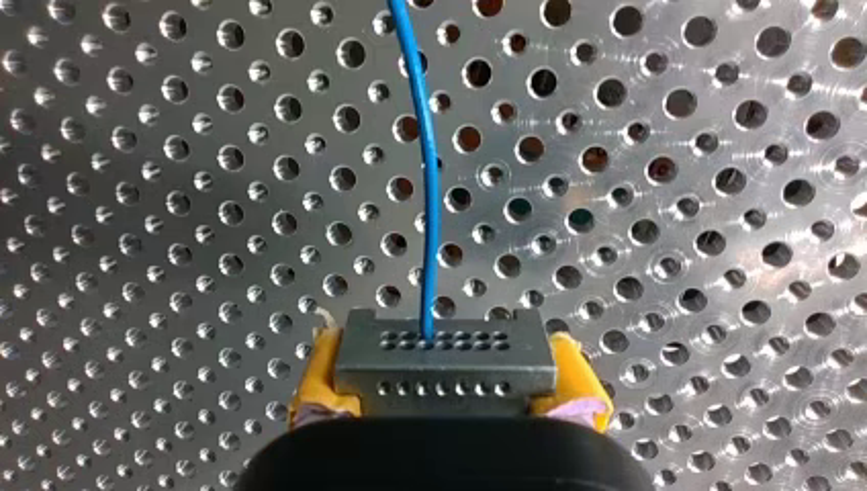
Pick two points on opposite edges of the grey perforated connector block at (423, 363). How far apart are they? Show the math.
Actual size ≈ 4.1 cm
Edge pixels: (336, 363), (553, 363)
Apparent size = 553 − 336 = 217 px
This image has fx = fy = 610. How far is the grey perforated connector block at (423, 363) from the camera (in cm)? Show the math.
Distance = focal length × actual size ÷ apparent size = 610 × 4.1 ÷ 217 = 11.5 cm
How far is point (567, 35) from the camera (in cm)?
18.1
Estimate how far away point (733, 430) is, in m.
0.216
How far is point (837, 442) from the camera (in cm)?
21.3
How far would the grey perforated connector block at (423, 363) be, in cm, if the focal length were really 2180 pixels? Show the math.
Distance = focal length × actual size ÷ apparent size = 2180 × 4.1 ÷ 217 = 41.2 cm
